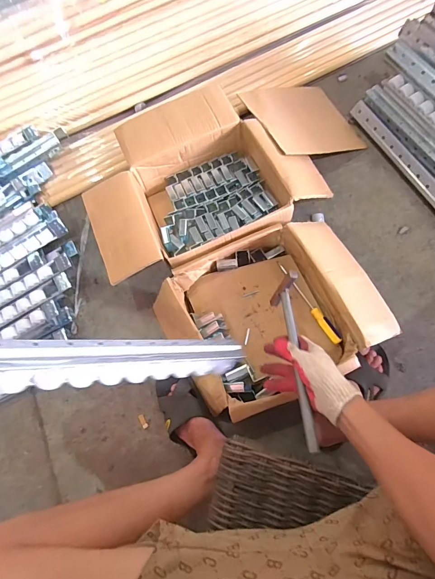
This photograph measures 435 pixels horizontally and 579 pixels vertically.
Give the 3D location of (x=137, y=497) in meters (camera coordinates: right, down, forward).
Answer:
(-0.123, 0.321, 0.528)

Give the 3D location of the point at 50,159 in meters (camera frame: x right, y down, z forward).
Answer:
(-0.499, -0.389, 1.027)

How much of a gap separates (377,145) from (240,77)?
1.543 ft

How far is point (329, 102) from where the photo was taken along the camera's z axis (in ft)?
3.346

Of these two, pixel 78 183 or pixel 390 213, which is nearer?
pixel 390 213

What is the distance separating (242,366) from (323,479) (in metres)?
0.246

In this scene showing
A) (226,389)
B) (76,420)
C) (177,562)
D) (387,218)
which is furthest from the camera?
(387,218)

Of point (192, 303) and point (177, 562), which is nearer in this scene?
point (177, 562)

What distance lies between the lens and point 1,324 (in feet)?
2.620

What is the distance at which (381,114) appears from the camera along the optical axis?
0.928 metres

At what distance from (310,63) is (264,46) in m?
0.163

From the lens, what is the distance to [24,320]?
2.596ft

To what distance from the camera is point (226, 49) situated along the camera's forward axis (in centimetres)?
111.0

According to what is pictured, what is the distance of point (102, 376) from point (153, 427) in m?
0.398

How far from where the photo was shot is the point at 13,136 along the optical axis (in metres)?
0.983

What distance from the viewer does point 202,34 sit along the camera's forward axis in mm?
1110

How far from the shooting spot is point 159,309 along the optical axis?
0.824 m

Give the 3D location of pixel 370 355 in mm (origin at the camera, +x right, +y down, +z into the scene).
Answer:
(328, 141, 735)

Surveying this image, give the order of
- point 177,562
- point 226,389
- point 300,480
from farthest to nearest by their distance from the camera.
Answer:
point 226,389, point 300,480, point 177,562

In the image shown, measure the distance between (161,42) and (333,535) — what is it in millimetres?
1325

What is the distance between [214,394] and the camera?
0.671 meters

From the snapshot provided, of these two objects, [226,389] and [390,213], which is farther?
[390,213]

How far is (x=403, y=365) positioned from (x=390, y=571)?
1.442 ft
